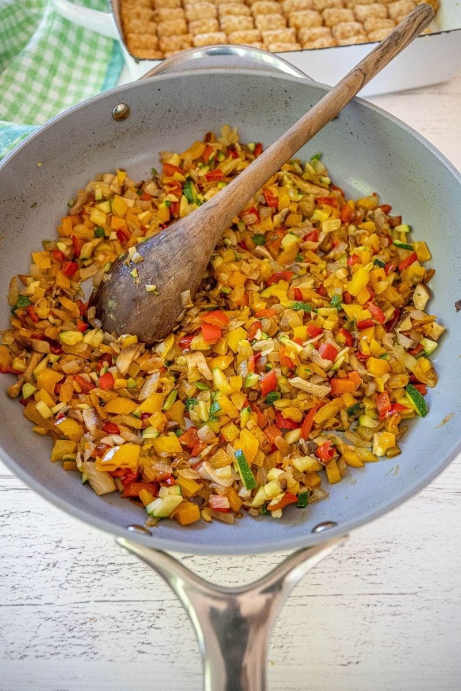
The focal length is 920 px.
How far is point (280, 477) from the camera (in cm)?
48.0
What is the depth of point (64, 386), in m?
0.50
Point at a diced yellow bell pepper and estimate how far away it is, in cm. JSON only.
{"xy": [118, 458], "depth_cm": 48.0}
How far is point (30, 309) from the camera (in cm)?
52.7
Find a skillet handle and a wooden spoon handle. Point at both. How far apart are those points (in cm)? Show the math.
Skillet handle: pixel (225, 61), depth ≈ 57.9 cm
Wooden spoon handle: pixel (314, 121), depth ≈ 51.8 cm
Difference in the image plane ≈ 7.2 cm
Depth difference = 57.9 - 51.8 = 6.1 cm
Distance = √(difference in the image plane² + depth difference²) = √(7.2² + 6.1²) = 9.4 cm
